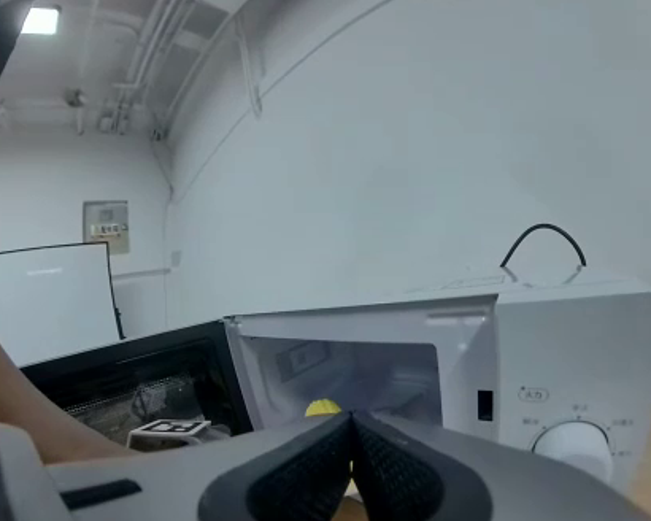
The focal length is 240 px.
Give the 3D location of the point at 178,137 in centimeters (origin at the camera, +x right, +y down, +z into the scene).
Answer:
(-142.4, -120.0, 207.9)

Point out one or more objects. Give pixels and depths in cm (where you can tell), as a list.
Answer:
- microwave (564, 361): 6.4 cm
- control knob (577, 442)

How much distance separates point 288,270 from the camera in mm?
1044

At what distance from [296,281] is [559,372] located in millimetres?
977

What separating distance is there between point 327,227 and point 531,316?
2.700ft

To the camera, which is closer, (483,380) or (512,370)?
(512,370)

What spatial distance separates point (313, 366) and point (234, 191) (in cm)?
119.3

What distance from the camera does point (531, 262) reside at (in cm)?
45.8

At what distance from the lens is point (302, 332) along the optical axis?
224 millimetres

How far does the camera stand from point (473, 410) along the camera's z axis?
114 millimetres

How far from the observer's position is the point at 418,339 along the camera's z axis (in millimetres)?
142

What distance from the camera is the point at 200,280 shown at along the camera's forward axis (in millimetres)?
1740

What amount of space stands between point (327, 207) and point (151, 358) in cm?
73.9

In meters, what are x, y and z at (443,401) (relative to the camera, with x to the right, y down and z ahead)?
(0.077, 0.092, 0.129)

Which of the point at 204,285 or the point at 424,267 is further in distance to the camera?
the point at 204,285

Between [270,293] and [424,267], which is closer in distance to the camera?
[424,267]

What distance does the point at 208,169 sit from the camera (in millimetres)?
1581

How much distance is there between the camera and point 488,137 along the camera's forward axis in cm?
51.4
